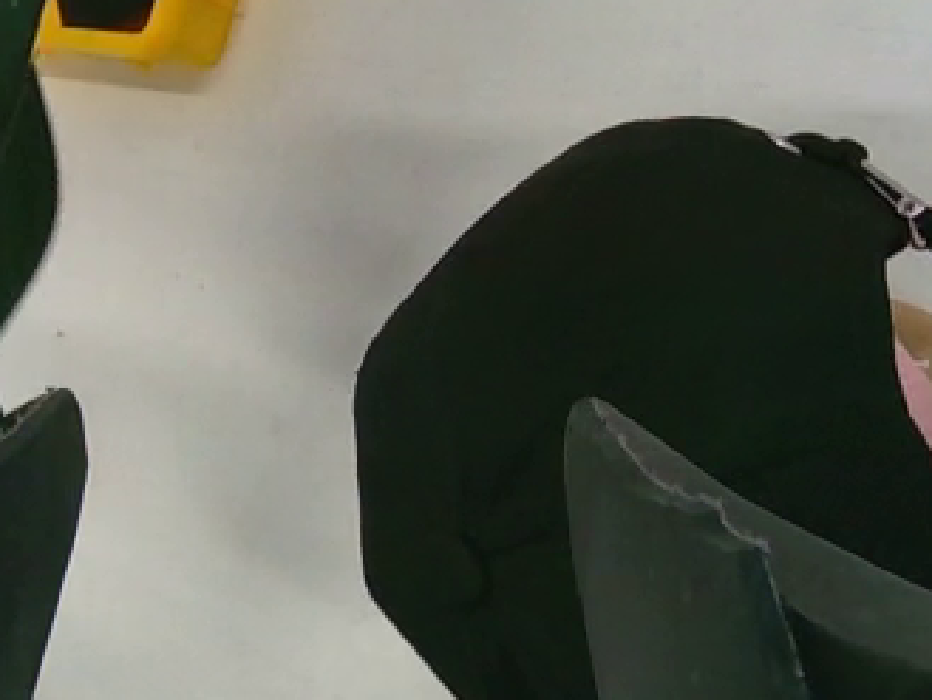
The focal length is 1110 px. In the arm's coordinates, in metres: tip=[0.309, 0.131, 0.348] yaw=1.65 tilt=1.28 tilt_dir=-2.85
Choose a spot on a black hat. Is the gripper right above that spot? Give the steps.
Black hat: pixel (686, 273)
Where the gripper would land: (881, 580)
Gap right in the image ~ 0.018 m, ignoring height (the point only appears left of the landing spot because of the viewpoint)
Gap up in the image ~ 0.047 m
Image right, in the arm's axes = (cos(yaw), sin(yaw)) = (cos(1.65), sin(1.65)) = (-0.079, 0.997)
Image up, in the arm's axes = (-sin(yaw), cos(yaw)) = (-0.997, -0.079)
Move = gap right * image right + gap up * image up = 0.018 * (-0.079, 0.997) + 0.047 * (-0.997, -0.079) = (-0.048, 0.014) m
New position = tip + move = (0.309, 0.131) + (-0.048, 0.014) = (0.261, 0.145) m
Distance to move = sqrt((-0.048)**2 + 0.014**2) = 0.050 m
Lined up (within 0.02 m)? 0.050 >= 0.02, so no
